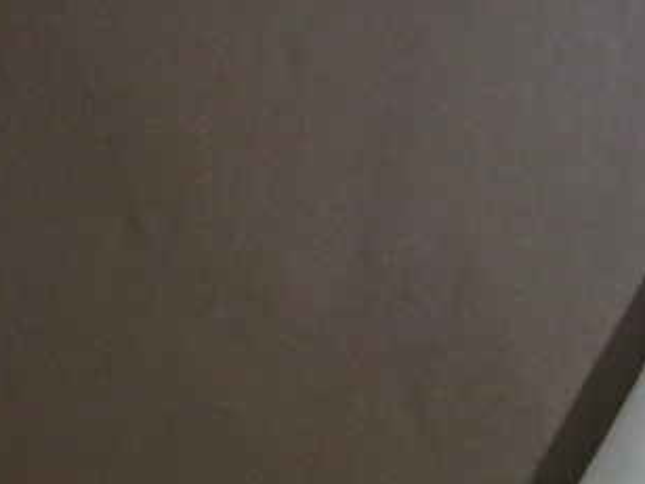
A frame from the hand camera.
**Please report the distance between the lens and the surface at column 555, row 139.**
17.2 centimetres

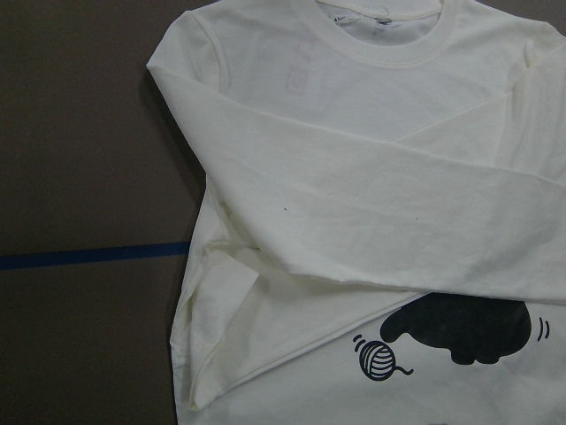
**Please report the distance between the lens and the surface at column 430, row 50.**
44.2 centimetres

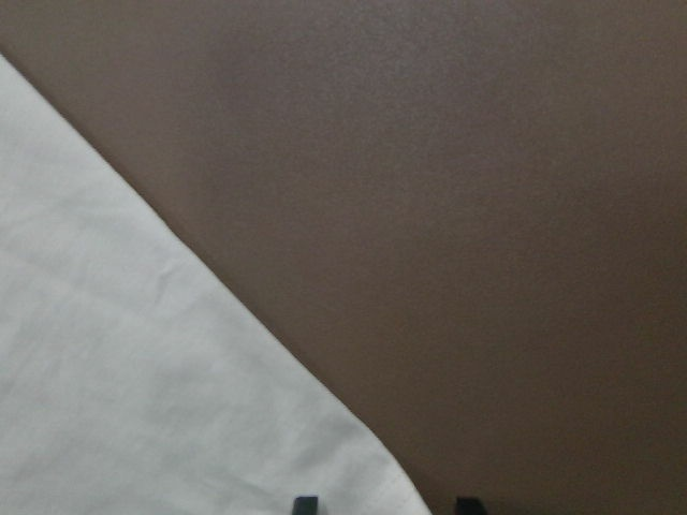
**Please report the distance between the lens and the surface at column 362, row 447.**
15.5 centimetres

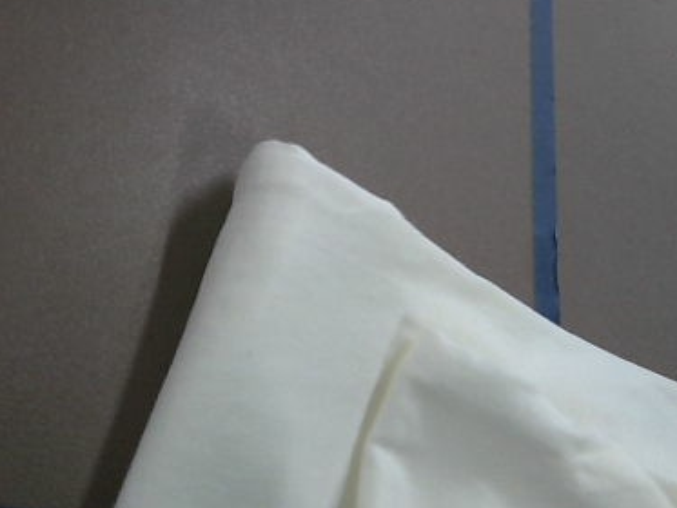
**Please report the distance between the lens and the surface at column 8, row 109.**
16.0 centimetres

